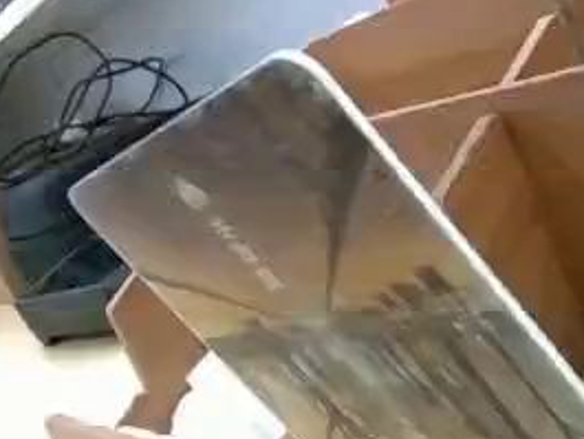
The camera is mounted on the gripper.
How far is it from the point at (x=184, y=373) over to the point at (x=195, y=173) in metres? -> 0.157
How far is it from the point at (x=177, y=226) over to the point at (x=419, y=142) in metres? -> 0.096
Which of the point at (x=195, y=173) or the point at (x=184, y=373) is the shorter distance from the camera? -> point at (x=195, y=173)
I'd like the distance from the camera to the point at (x=419, y=142). In metres, please. -> 0.177
i need the depth for the point at (x=177, y=226)
In metres, please. -> 0.088
